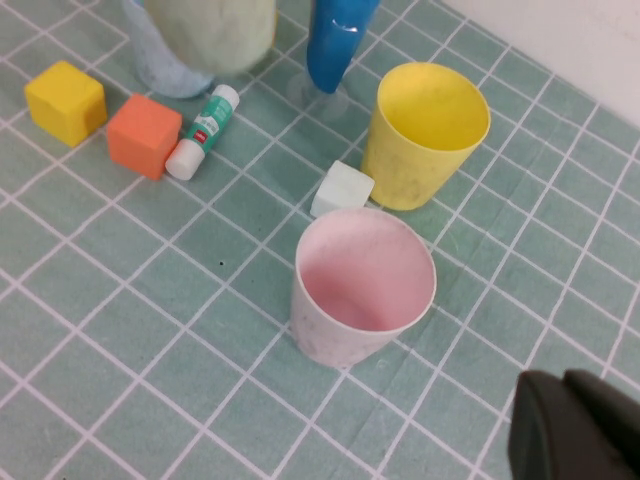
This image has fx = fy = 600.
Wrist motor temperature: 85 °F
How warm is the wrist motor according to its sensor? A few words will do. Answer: 85 °F
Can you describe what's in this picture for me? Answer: Several colourful cups and small blocks sit on a green surface with a pale grid pattern, along with a small green and white tube. A pink cup stands near the middle with a yellow one behind it. A blurry cream object and a bright blue one come in at the top, and something dark pokes in at the lower right.
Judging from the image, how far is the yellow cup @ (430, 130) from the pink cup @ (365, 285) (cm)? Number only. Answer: 14.0
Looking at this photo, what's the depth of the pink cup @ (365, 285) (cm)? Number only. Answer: 39.8
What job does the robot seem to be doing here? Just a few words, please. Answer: Possibly handling cups and blocks
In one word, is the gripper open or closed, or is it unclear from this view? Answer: Unclear
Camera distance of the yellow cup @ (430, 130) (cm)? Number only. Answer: 45.9
